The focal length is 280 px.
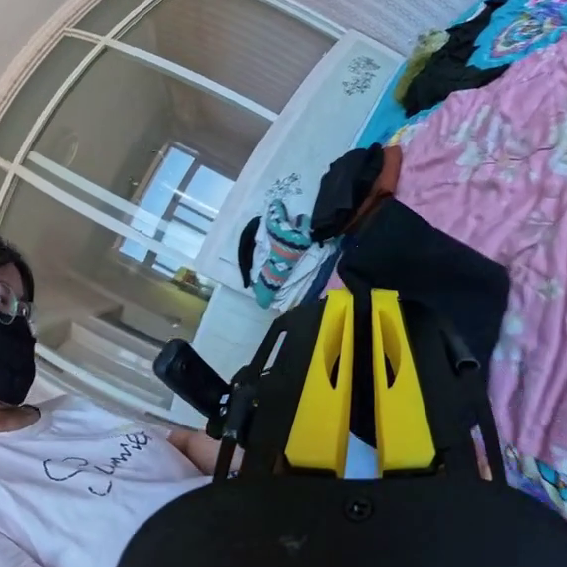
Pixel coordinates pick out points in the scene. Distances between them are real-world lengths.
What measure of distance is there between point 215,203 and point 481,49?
5.394 ft

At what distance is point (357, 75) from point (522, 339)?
1.940 meters

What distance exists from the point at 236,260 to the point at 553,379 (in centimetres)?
148.8

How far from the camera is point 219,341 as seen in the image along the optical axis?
69.62 inches

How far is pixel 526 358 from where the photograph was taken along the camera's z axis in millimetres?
244

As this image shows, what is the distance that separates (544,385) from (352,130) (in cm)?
171.0

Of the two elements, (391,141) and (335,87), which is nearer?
(391,141)

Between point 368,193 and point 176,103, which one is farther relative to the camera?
point 176,103

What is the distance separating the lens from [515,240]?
1.058 ft

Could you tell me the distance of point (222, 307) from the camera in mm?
1739

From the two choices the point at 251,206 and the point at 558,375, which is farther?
the point at 251,206

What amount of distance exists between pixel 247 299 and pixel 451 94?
147.4cm

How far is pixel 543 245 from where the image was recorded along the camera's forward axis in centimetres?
26.9

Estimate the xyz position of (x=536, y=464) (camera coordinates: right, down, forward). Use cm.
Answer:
(27.0, 21.3, 18.4)

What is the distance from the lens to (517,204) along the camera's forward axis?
34.1cm

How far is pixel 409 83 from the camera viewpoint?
41.00 inches

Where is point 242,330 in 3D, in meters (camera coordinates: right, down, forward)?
(-0.262, 0.288, 1.764)

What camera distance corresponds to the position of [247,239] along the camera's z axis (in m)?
1.089

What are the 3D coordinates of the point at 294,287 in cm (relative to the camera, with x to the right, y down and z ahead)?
(4.2, 1.5, 112.7)

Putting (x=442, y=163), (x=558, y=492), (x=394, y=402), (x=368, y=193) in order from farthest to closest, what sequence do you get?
(x=368, y=193)
(x=442, y=163)
(x=558, y=492)
(x=394, y=402)

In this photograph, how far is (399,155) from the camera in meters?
0.847

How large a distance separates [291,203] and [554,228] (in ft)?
4.470

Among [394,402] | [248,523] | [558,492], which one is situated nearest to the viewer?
[248,523]
